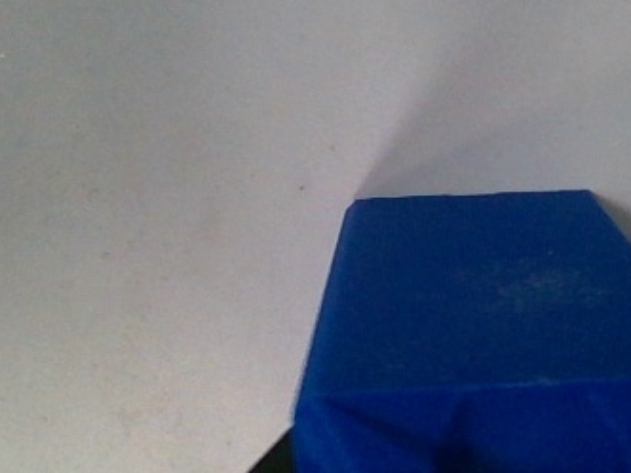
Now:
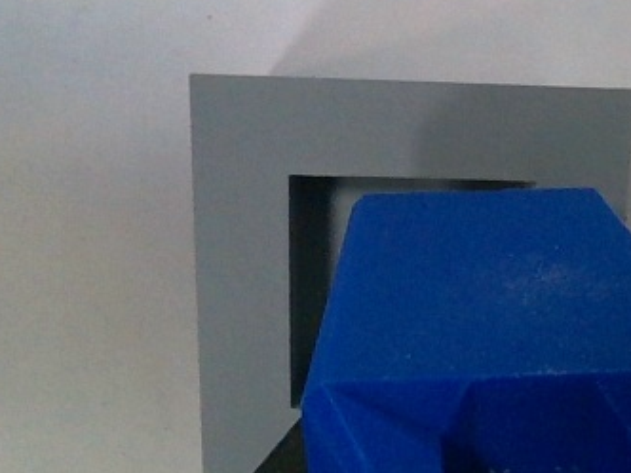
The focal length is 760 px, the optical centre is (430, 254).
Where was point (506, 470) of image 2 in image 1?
moved
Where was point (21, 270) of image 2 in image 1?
out of view
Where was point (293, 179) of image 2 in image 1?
out of view
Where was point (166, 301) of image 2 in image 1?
out of view
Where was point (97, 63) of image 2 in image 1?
out of view
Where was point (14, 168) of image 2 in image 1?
out of view
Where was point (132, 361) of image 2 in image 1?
out of view
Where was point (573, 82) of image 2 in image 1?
out of view
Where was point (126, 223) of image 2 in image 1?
out of view
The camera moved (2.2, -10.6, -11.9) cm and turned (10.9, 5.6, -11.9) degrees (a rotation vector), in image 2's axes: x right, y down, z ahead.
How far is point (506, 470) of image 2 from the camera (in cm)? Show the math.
In image 1: it moved, so can't triangulate
Depth by eye ≈ 7.3 cm
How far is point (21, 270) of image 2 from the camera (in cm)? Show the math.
In image 1: out of view, so can't triangulate
Depth by eye ≈ 22.9 cm
